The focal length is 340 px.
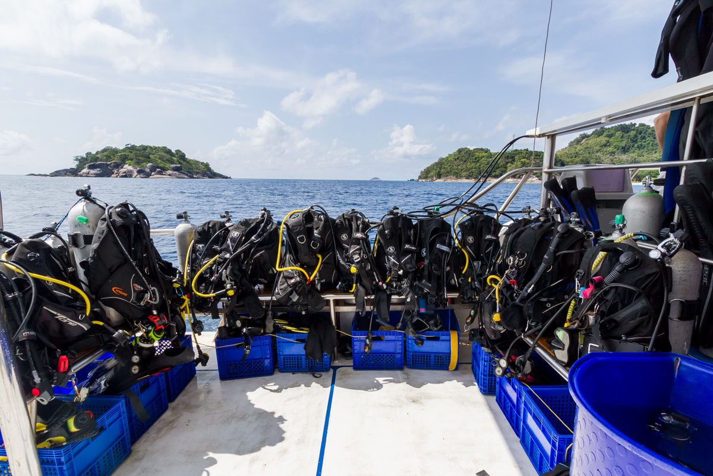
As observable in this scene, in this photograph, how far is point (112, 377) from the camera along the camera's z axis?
197 cm

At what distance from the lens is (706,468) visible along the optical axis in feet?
3.01

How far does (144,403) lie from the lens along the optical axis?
80.4 inches

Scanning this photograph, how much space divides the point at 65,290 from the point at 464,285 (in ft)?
8.00

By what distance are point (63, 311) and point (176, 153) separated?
2169 inches

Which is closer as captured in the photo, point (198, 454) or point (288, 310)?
point (198, 454)

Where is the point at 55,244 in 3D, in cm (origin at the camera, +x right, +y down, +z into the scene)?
(-196, 4, 218)

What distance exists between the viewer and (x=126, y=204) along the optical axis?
2.01m

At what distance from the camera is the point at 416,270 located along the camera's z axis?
253cm

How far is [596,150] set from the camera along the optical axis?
17.1 metres

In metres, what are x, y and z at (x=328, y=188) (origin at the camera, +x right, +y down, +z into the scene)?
(-3.60, -6.33, 42.78)

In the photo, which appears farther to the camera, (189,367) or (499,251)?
(189,367)

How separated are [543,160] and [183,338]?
3151 millimetres

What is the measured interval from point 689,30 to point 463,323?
251cm

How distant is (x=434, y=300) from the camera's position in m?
2.46

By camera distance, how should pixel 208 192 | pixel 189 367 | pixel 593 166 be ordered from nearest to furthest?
pixel 593 166 < pixel 189 367 < pixel 208 192

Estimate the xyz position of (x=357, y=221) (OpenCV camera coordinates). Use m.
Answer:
(0.01, -0.13, 2.70)

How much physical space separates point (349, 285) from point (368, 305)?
0.22m

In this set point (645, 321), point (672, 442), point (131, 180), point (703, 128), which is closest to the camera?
point (672, 442)

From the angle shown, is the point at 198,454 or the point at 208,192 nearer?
the point at 198,454

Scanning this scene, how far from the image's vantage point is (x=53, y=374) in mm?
1511

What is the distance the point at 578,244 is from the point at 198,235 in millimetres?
2642

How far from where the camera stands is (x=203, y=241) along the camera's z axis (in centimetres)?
271
